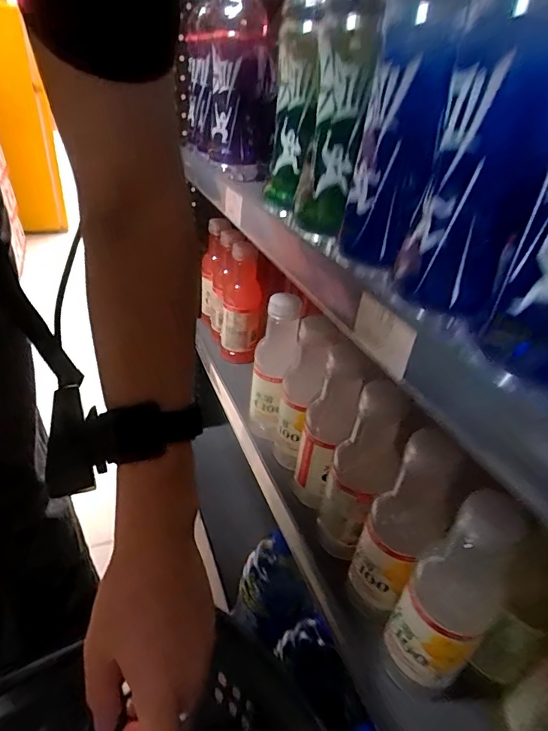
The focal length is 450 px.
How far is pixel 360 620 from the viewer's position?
0.43m

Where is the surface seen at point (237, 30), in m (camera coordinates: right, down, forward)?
(-0.041, -0.378, 0.502)

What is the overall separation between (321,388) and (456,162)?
279 millimetres

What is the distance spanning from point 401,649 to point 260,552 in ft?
0.80

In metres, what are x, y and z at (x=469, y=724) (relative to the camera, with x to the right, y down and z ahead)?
(0.161, 0.295, 0.366)

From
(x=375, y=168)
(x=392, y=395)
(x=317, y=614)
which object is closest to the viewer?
(x=375, y=168)

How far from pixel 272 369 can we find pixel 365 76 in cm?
33.5

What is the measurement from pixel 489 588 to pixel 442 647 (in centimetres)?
5.7

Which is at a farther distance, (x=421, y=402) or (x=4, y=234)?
(x=4, y=234)

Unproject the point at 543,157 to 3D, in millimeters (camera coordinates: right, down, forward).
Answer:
(107, -82, 177)

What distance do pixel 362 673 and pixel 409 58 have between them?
50.5 centimetres

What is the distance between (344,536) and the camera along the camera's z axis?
0.46 m

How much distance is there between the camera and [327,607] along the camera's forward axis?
1.505 ft

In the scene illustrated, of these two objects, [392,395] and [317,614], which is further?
[317,614]

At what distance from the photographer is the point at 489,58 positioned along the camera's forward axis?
0.20 m

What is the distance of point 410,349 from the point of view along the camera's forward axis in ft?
0.81

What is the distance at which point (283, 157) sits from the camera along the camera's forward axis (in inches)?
15.38

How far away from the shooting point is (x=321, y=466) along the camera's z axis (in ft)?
1.62

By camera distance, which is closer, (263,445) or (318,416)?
(318,416)

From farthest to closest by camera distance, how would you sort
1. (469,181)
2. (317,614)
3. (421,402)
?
(317,614), (421,402), (469,181)

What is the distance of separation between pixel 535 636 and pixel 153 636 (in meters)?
0.27

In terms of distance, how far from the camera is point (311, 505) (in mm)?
509

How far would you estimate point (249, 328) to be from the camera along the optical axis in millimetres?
723
